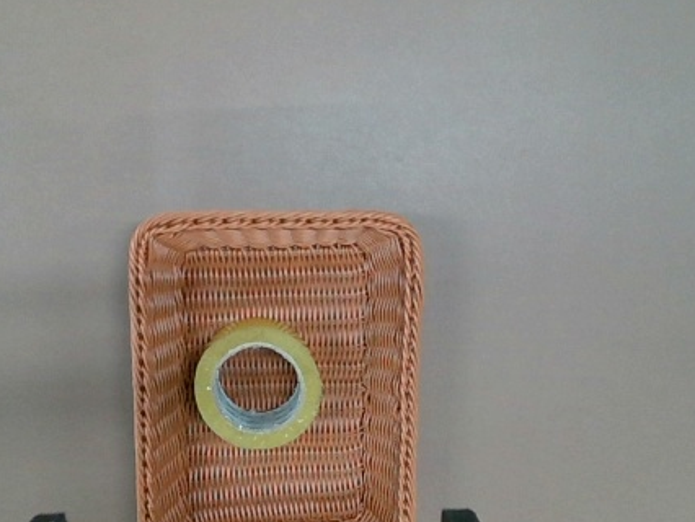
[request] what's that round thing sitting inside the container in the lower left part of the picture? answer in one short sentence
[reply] it's a roll of clear yellowish packing tape.
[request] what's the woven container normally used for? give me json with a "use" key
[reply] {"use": "holding and organizing small items"}
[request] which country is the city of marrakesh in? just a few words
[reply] it's in morocco
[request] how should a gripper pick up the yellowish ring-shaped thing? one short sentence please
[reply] put one finger inside the hole and one outside, then pinch the ring wall and lift straight up.
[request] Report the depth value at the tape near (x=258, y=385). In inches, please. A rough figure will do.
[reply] 23 inches
